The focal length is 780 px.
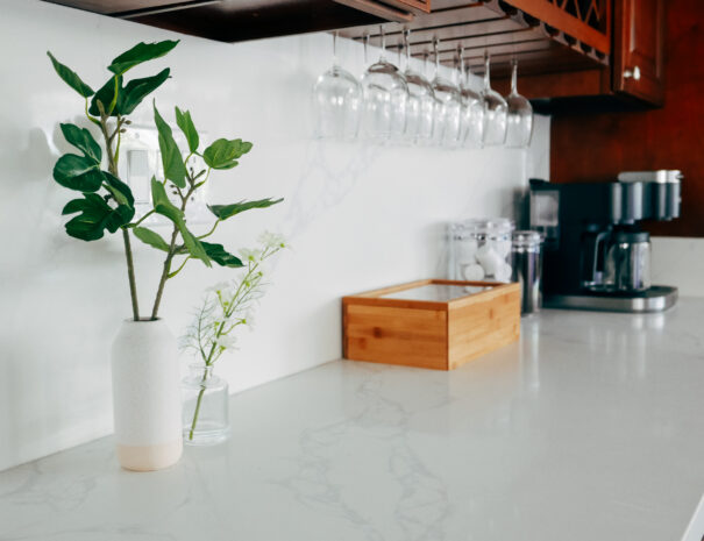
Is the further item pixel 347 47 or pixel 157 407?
pixel 347 47

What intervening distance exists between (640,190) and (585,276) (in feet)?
0.97

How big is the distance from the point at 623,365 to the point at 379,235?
0.58 meters

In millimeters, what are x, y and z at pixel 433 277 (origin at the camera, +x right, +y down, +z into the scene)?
(208, 18, 2006)

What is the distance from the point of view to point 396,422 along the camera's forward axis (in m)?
1.17

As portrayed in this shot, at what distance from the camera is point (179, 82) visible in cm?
120

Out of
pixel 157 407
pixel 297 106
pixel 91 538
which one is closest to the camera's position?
pixel 91 538

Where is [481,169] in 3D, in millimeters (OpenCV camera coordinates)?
(368, -288, 2230)

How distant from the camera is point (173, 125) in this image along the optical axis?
47.1 inches

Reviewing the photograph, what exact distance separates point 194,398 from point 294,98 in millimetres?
611

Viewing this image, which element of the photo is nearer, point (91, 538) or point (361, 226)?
point (91, 538)

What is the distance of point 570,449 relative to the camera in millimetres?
1043

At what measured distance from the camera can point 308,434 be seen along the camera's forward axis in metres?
1.12

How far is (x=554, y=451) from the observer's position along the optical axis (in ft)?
3.39

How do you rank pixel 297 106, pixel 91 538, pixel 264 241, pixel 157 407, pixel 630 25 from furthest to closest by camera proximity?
1. pixel 630 25
2. pixel 297 106
3. pixel 264 241
4. pixel 157 407
5. pixel 91 538

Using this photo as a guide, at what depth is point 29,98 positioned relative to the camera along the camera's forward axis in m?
0.98

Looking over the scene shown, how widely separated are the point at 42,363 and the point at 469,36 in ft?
3.54

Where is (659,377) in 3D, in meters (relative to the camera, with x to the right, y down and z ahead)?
(0.57, 0.20, 1.45)

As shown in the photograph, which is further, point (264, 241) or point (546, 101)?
point (546, 101)

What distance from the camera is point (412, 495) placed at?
880mm

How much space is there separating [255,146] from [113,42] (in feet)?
1.09

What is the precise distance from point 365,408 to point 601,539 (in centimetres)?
53

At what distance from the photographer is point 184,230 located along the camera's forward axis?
2.81 feet
